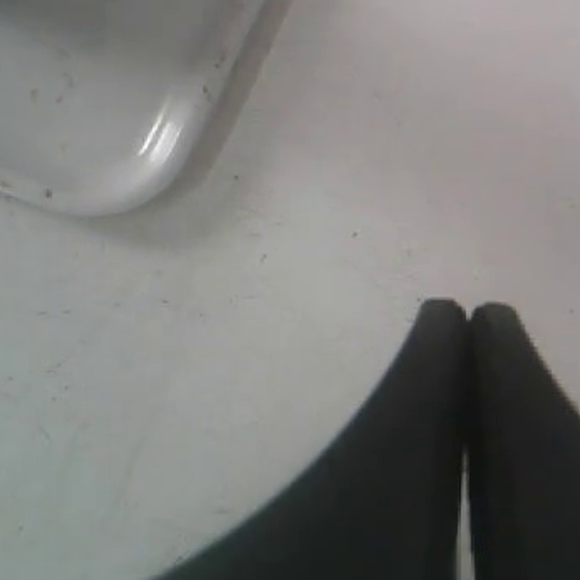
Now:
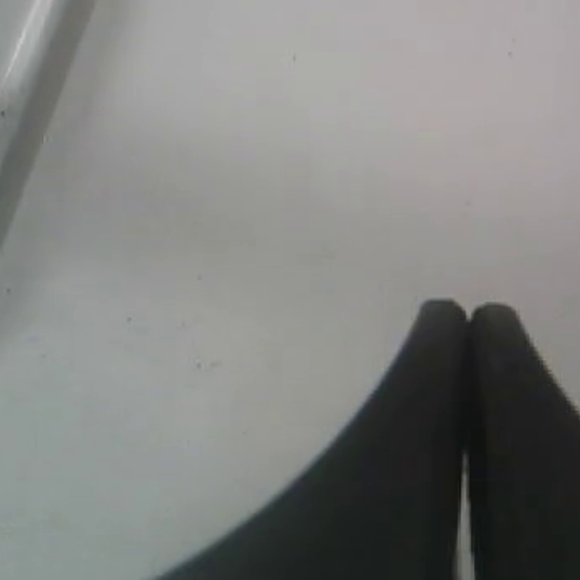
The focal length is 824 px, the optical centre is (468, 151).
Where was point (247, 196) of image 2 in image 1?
[490, 125]
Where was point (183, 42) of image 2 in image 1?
out of view
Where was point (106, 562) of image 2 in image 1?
hidden
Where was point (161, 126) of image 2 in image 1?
[411, 24]
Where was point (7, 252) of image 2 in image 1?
[239, 136]
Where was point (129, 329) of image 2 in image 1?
[352, 247]
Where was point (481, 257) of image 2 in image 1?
out of view
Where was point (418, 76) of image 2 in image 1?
out of view
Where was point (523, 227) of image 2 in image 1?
out of view
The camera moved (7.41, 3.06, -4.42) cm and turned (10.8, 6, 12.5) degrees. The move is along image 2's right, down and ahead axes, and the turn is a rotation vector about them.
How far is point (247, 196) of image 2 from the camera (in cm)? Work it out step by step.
Match in image 1: (490, 125)
Lens distortion: small
Without the rotation = (490, 125) rotated by (-10.8, -6, -12.5) degrees = (415, 286)
Parallax in x = 415 - 247 = 168 px
Pixels from centre = 415 - 468 = -53 px
Depth = (focal length * move right - pixels from centre * move ahead) / parallax = (824 * 7.41 - (-53) * (-4.42)) / 168 = (6105.84 - 234.26) / 168 = 5871.58 / 168 = 34.9 cm
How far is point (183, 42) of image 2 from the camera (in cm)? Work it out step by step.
Match in image 1: out of view, so can't triangulate
Depth by eye: about 37.5 cm
